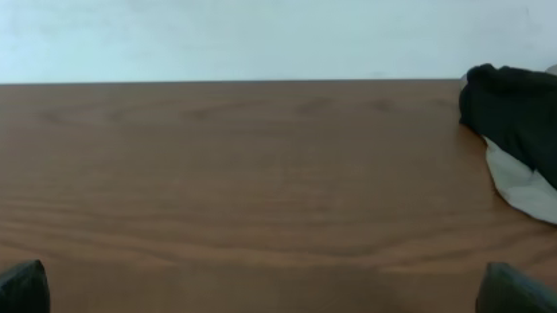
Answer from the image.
Q: Give the 3D distance separating the spot at (x=32, y=304) and the spot at (x=316, y=173). Use mm.
A: 341
Q: Depth-wise, which is further back, the spot at (x=32, y=304) or the spot at (x=108, y=45)?
A: spot at (x=108, y=45)
Q: For this photo, is the spot at (x=439, y=262) or the spot at (x=497, y=194) closer to the camera?
A: spot at (x=439, y=262)
Q: How far is the spot at (x=45, y=18) beyond the spot at (x=70, y=136) as seen from the camera in mm?
A: 78
Q: How far is the spot at (x=108, y=45) to the spot at (x=70, y=136) in mm?
A: 161
